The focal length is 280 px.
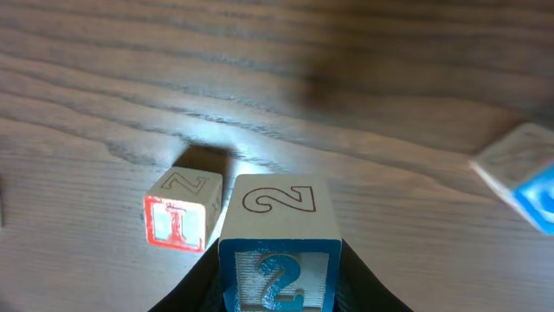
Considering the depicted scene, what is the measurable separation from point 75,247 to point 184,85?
0.14 metres

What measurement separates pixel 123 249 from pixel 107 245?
0.01 meters

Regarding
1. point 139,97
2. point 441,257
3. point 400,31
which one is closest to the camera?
point 400,31

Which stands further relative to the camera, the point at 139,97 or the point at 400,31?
the point at 139,97

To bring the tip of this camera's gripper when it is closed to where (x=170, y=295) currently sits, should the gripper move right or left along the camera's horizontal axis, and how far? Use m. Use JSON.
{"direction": "left", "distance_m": 0.022}

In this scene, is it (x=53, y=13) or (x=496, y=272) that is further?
(x=496, y=272)

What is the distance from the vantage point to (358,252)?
16.7cm

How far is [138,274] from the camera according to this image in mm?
193

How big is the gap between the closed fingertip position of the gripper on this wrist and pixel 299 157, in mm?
62

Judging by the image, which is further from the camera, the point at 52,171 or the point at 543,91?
the point at 52,171

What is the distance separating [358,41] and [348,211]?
8.8 cm

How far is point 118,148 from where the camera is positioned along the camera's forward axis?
0.15 meters

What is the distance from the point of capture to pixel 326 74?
0.419ft

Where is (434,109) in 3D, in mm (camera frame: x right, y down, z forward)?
(74, -21, 129)

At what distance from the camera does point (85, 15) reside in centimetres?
12.7

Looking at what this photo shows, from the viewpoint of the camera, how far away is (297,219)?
0.238ft

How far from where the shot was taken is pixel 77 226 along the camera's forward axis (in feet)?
0.59

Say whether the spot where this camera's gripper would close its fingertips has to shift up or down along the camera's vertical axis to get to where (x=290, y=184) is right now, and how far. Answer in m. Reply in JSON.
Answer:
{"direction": "up", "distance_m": 0.026}

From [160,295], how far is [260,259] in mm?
171

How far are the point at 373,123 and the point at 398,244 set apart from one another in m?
0.08

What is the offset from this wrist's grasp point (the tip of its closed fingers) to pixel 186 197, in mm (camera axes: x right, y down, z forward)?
(-41, -15, 36)

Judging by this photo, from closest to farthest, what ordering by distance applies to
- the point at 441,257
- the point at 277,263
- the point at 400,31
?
the point at 277,263, the point at 400,31, the point at 441,257

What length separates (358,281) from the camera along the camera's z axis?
6.3 cm

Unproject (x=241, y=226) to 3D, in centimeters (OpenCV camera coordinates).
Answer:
(-0.8, 1.8, 7.1)

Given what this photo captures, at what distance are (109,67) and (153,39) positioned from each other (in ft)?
0.09

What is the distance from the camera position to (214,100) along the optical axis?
138 mm

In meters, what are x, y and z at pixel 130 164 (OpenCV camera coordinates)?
(-0.081, 0.005, 0.158)
